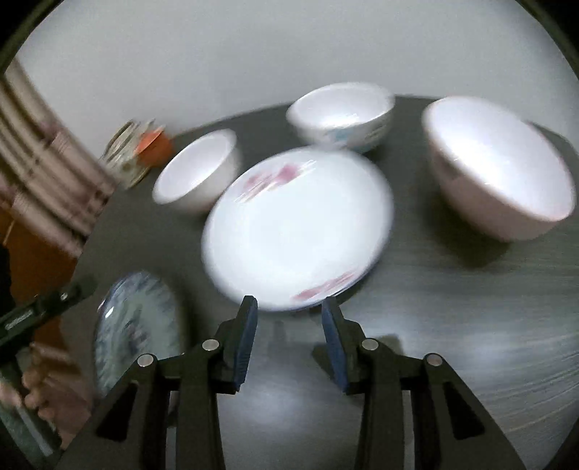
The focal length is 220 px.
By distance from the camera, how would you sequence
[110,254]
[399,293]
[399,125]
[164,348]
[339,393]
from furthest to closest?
1. [110,254]
2. [399,125]
3. [164,348]
4. [399,293]
5. [339,393]

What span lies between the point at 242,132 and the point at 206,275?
26.0 centimetres

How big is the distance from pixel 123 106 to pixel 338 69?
0.530 metres

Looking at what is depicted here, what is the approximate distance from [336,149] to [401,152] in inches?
3.33

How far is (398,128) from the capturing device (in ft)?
0.813

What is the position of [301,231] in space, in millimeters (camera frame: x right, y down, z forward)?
(12, -16, 203)

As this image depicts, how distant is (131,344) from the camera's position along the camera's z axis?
19.5cm

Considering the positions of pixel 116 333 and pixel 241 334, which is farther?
pixel 116 333

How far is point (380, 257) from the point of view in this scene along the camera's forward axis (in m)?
0.175

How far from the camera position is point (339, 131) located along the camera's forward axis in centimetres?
20.0

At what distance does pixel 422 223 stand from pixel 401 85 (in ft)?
0.969

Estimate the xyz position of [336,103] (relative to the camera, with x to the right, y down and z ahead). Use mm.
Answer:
(63, -192, 246)

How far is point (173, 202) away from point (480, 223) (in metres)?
0.291

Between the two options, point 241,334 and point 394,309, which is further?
point 394,309

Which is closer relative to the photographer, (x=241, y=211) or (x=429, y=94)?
(x=241, y=211)

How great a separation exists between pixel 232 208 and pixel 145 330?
168 millimetres

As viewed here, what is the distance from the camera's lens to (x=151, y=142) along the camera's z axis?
346 mm

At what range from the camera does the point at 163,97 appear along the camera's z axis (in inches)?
14.39

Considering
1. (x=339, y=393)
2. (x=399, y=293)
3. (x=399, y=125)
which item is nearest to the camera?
(x=339, y=393)

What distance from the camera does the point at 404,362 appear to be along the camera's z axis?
70mm

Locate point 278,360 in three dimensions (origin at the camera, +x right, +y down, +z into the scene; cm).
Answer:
(-0.8, 8.6, 15.8)

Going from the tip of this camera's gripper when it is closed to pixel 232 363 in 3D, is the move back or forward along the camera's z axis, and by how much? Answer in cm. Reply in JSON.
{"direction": "back", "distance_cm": 5.8}

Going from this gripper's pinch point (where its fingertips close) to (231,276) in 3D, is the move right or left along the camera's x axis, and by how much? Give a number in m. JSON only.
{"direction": "left", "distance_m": 0.049}

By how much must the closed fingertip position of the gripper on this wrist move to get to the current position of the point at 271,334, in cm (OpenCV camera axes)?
(-1.5, 3.2, 4.1)

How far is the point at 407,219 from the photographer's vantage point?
0.184 meters

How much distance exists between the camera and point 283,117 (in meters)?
0.333

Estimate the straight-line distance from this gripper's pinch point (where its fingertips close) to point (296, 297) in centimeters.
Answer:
3.3
